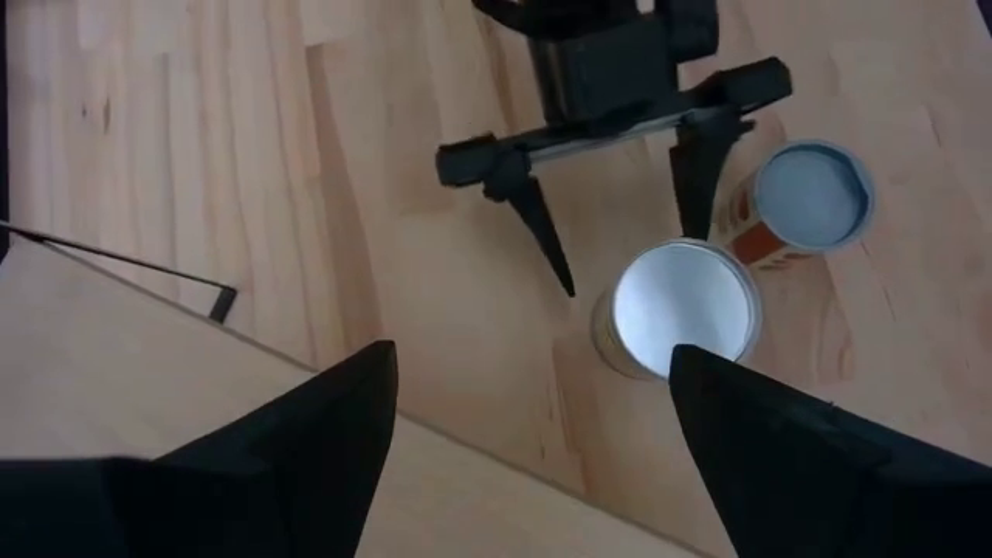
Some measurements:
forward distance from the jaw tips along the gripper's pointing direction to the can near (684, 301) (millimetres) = 118
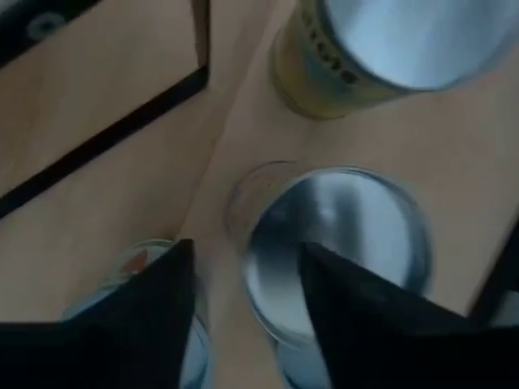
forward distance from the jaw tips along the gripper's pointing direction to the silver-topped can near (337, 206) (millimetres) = 12
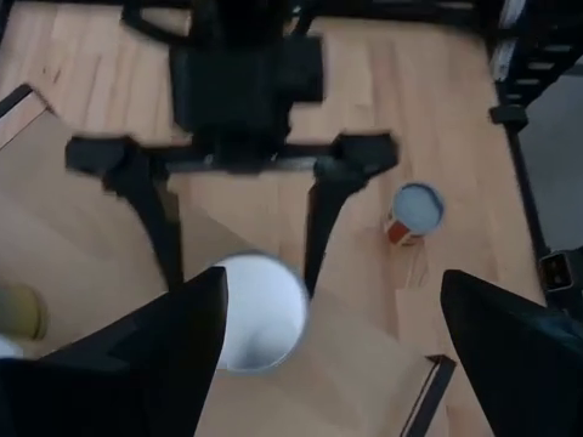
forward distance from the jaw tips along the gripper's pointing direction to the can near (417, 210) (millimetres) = 345
